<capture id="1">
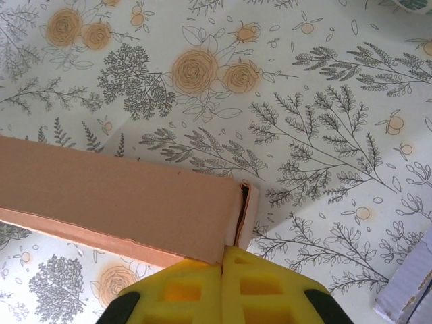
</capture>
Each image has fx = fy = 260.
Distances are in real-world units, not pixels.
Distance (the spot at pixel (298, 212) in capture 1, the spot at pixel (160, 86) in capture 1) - 6 inches
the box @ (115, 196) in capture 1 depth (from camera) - 4 inches
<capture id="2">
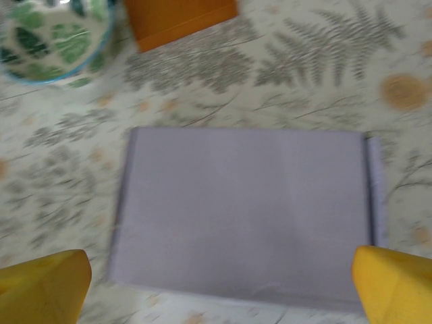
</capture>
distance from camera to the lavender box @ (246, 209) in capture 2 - 8 inches
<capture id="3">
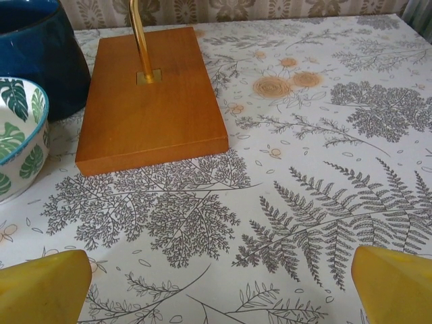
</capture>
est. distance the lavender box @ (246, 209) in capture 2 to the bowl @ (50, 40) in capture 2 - 12 inches
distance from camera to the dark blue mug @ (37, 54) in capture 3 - 8 inches
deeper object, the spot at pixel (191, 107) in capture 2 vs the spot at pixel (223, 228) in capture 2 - the spot at pixel (191, 107) in capture 2
